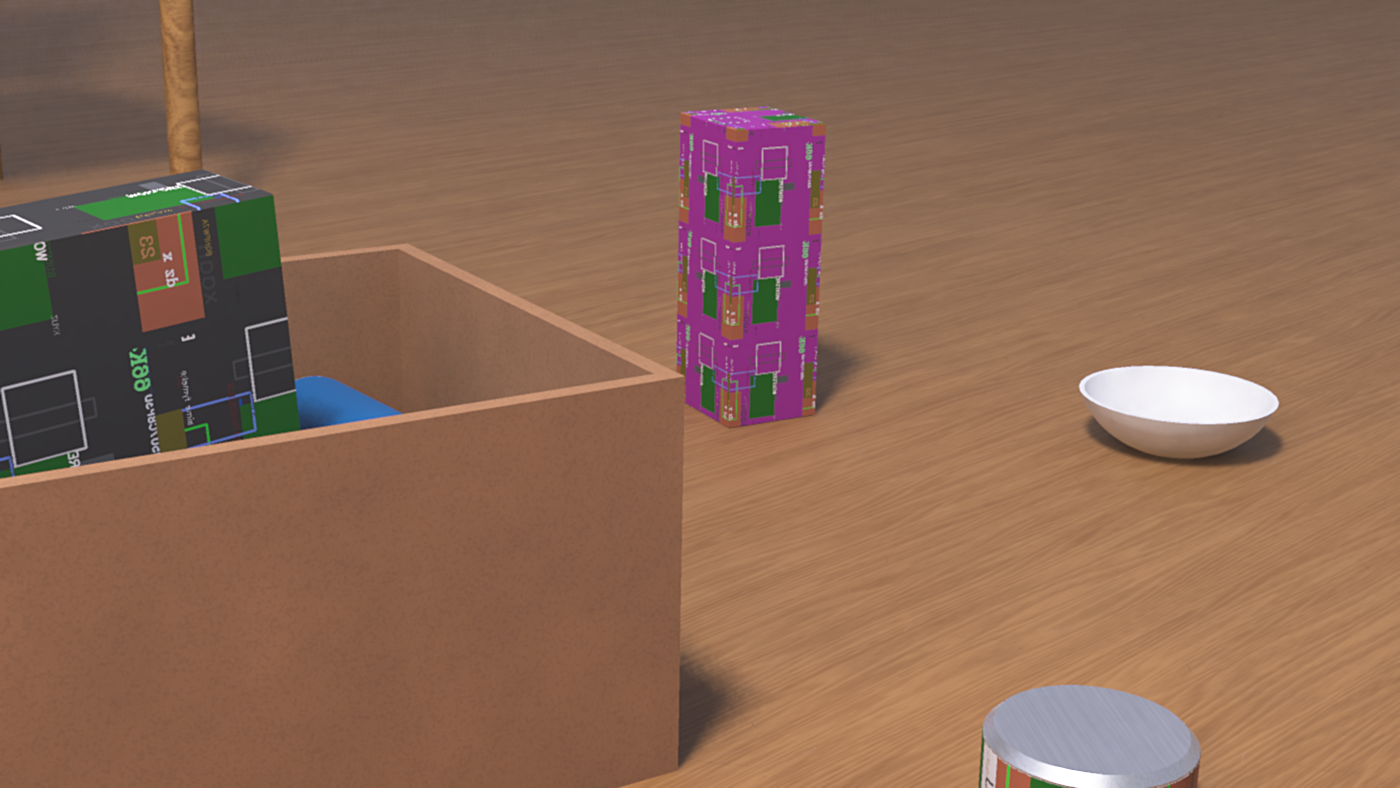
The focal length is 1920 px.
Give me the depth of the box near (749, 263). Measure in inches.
47.1 inches
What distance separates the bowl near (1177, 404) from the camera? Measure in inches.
49.1 inches
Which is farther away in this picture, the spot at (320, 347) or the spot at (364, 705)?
the spot at (320, 347)
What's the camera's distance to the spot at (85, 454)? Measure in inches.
29.1 inches
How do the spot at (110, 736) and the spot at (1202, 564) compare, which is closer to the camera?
the spot at (110, 736)
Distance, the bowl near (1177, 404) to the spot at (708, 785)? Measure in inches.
22.8 inches
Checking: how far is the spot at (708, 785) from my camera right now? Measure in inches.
30.7 inches
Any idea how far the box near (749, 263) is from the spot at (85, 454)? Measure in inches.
21.2 inches
